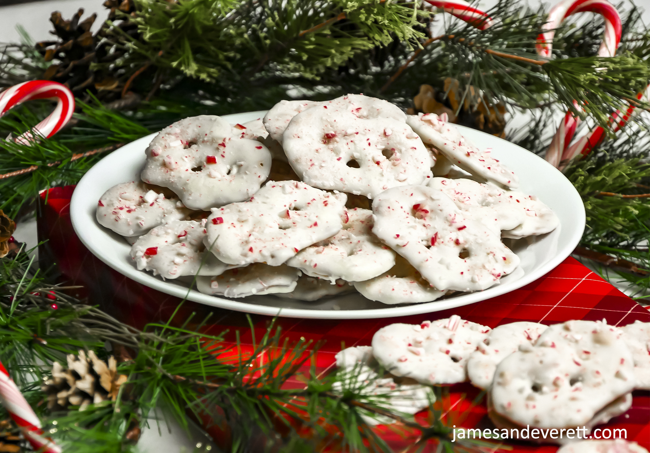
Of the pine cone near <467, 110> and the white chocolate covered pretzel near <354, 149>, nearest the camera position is the white chocolate covered pretzel.
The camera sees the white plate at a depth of 40.5 cm.
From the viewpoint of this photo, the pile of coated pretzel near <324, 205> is 40.9 cm away.
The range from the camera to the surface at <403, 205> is 40.9 cm.
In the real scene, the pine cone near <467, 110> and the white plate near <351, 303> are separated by 20.6 cm, point to point.
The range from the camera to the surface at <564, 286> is 42.9 cm.
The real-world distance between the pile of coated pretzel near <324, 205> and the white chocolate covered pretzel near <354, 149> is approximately 3.9 cm.
